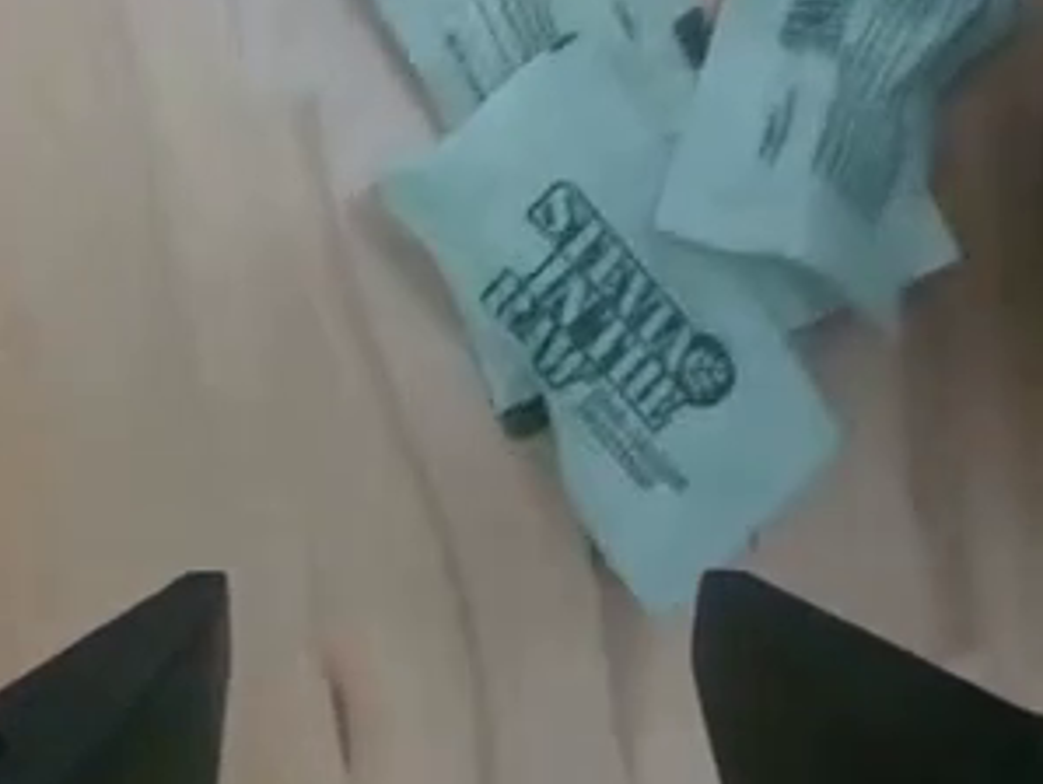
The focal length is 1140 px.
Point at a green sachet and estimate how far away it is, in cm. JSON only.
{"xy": [691, 418], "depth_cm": 13.8}
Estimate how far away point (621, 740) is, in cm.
14.6
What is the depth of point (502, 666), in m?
0.144
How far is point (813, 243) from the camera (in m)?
0.138
